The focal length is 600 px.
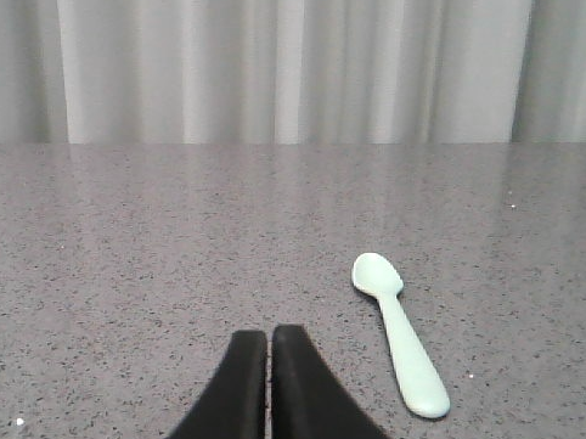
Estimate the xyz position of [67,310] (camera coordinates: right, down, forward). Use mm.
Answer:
(-141, 57, 372)

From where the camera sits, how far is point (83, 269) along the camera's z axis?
0.424m

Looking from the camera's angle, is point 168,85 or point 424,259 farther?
point 168,85

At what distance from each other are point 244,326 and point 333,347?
0.055 metres

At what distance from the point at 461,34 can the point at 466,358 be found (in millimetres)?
552

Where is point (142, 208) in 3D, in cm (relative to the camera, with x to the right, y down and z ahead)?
(-13.7, -1.0, 54.4)

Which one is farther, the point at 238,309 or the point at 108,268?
the point at 108,268

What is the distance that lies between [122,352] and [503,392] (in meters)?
0.202

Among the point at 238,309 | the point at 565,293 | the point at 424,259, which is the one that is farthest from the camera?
the point at 424,259

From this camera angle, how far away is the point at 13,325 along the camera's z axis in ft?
1.162

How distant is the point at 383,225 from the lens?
0.521 metres

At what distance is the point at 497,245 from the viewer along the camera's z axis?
0.488 meters

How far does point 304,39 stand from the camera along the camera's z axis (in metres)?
0.737

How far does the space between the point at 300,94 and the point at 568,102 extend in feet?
1.168

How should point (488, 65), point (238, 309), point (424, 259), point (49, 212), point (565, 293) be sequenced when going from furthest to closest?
1. point (488, 65)
2. point (49, 212)
3. point (424, 259)
4. point (565, 293)
5. point (238, 309)

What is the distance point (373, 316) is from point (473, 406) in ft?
0.293

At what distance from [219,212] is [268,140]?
282 millimetres

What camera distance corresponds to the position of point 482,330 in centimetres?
36.7

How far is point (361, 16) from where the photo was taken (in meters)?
0.765

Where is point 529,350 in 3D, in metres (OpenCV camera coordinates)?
(0.133, 0.074, 0.349)

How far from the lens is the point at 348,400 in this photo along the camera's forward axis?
0.296 feet

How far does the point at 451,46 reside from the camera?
78.8 centimetres
